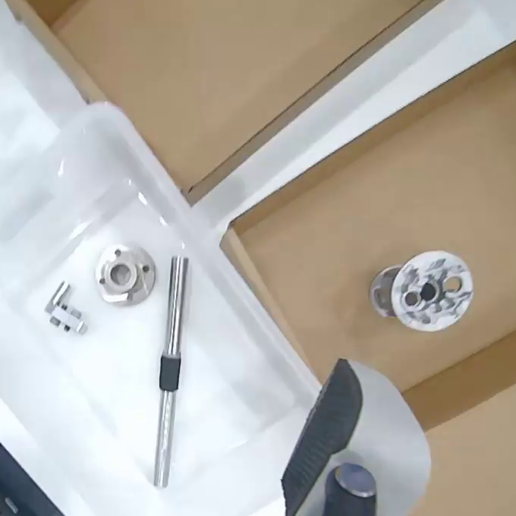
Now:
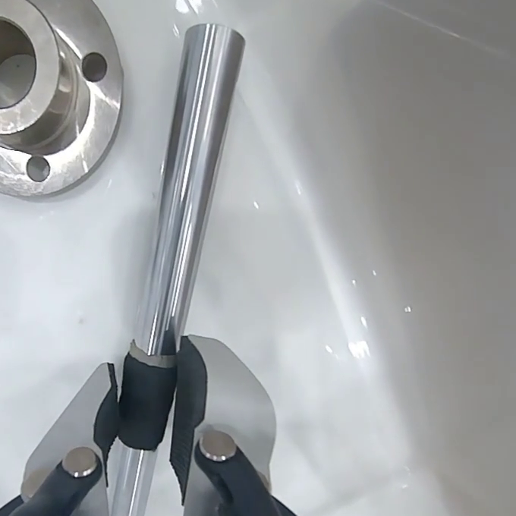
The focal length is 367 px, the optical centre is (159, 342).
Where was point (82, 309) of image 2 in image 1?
[145, 343]
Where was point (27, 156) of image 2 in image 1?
[127, 295]
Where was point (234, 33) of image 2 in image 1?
[185, 257]
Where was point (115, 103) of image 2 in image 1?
[152, 277]
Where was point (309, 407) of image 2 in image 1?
[239, 378]
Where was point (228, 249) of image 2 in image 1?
[195, 317]
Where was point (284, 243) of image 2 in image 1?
[215, 313]
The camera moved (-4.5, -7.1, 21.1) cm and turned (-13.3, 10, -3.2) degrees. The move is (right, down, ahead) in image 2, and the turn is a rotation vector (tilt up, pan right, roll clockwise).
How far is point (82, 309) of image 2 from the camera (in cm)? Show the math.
Match in image 1: (145, 343)
Lens distortion: small
Corrected for the turn = (145, 343) rotated by (13.3, -10, 3.2) degrees = (81, 252)
Parallax in y = 252 - 309 = -57 px
Pixels from centre = 252 - 342 = -90 px
Depth = (focal length · move down - pixels from centre · move ahead) / parallax = (367 · (-7.1) - (-90) · 21.1) / (-57) = (-2605.7 - (-1899)) / (-57) = -706.7 / (-57) = 12.4 cm
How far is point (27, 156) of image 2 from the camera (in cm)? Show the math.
Match in image 1: (127, 295)
Lens distortion: small
Corrected for the turn = (127, 295) rotated by (13.3, -10, 3.2) degrees = (62, 197)
Parallax in y = 197 - 156 = 41 px
Pixels from centre = 197 - 342 = -145 px
Depth = (focal length · move down - pixels from centre · move ahead) / parallax = (367 · (-7.1) - (-145) · 21.1) / 41 = (-2605.7 - (-3059.5)) / 41 = 453.8 / 41 = 11.1 cm
